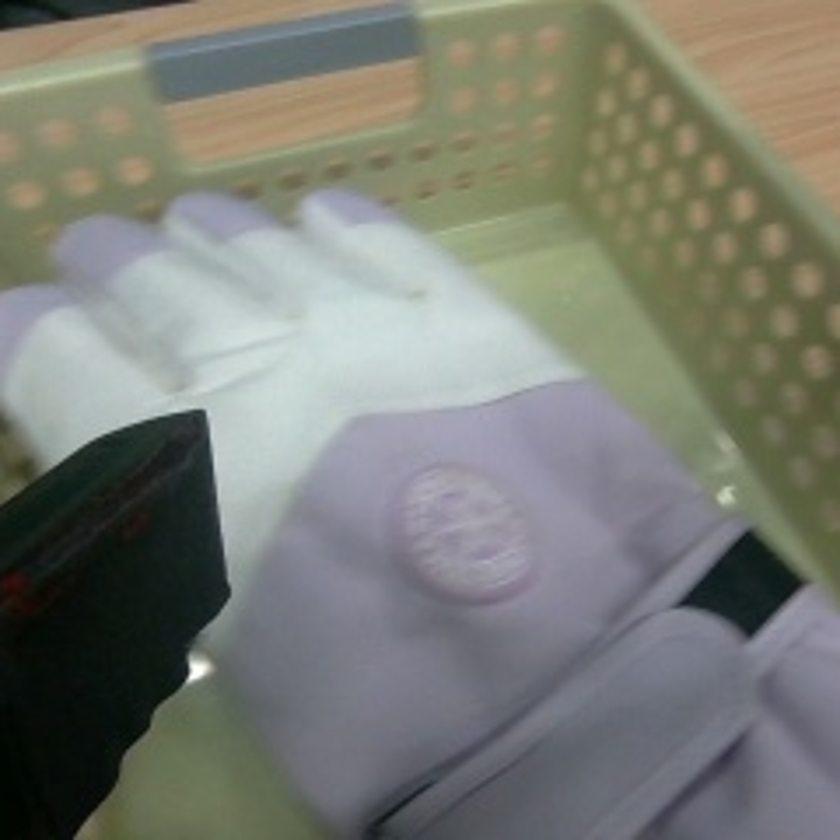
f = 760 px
- How wide should I open the fingers to get around the round badge?
a. 2.5 cm
b. 4.9 cm
- a.
- Tell me how far into the scene the glove sits, measured from the camera.
a. 3.4 cm
b. 14.5 cm
c. 1.7 cm
d. 7.0 cm
- b.
- depth of the round badge
a. 5.0 cm
b. 15.0 cm
c. 8.6 cm
d. 2.9 cm
- b.
- How far from the round badge seen at x=467, y=530 is the glove seen at x=470, y=579, in cm?
- 1.0 cm
